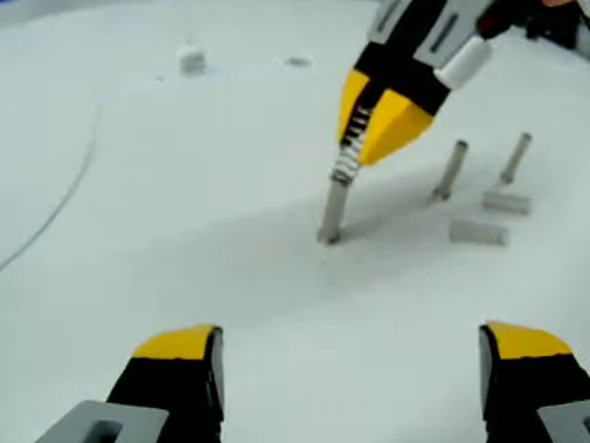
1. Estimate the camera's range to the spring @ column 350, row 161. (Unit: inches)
That's 8.3 inches.
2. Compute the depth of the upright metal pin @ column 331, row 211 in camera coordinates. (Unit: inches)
Roughly 9.3 inches.
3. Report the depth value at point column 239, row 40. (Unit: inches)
21.9 inches, roughly.
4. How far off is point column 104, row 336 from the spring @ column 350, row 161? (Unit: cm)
It's about 18.7 centimeters.
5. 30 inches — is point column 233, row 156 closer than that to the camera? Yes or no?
yes
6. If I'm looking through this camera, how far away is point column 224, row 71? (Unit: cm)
It's 45.6 centimeters away.
